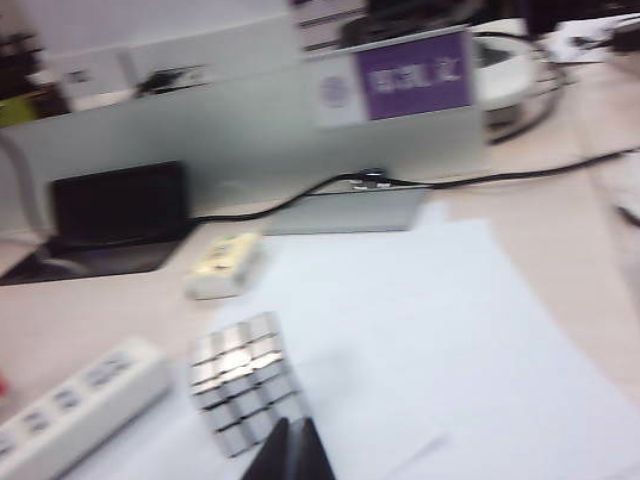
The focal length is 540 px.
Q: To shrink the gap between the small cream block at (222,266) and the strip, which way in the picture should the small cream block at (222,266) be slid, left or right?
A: left
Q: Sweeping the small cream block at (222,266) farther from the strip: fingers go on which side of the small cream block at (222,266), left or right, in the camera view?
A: left
